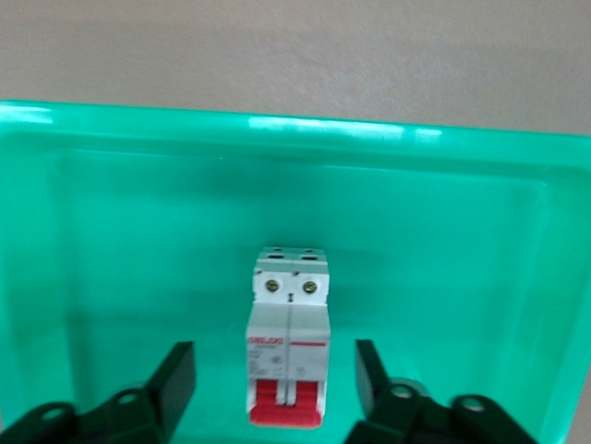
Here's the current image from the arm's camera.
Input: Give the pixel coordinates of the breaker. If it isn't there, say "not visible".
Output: (287, 337)
